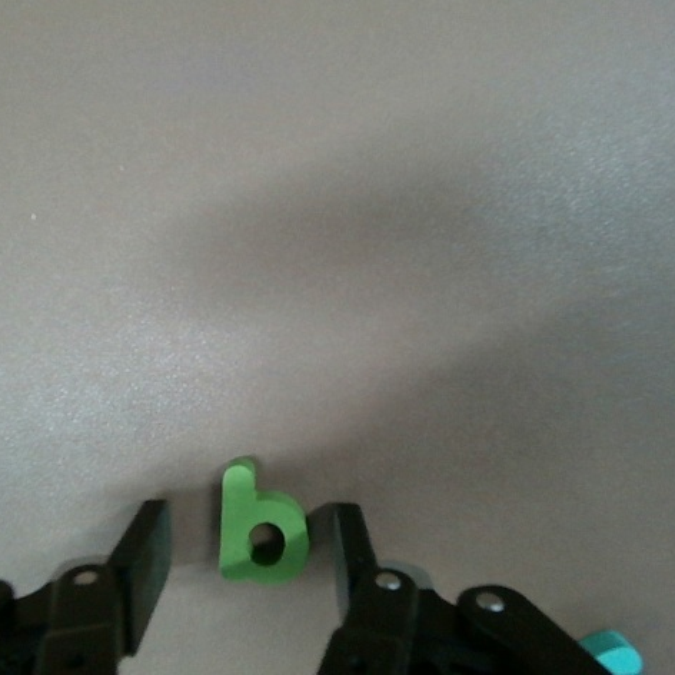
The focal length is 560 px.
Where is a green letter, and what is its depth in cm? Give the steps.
Pixel: (249, 509)
Edges: (222, 519), (305, 522)
Size in the image = √((305 - 222)² + (522 - 519)²) = 83 px
Actual size ≈ 2.3 cm
Depth = focal length · actual size / size in the image = 560 · 2.3 / 83 = 15.5 cm
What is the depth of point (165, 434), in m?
0.16
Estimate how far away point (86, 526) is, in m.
0.16
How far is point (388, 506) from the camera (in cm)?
15.7
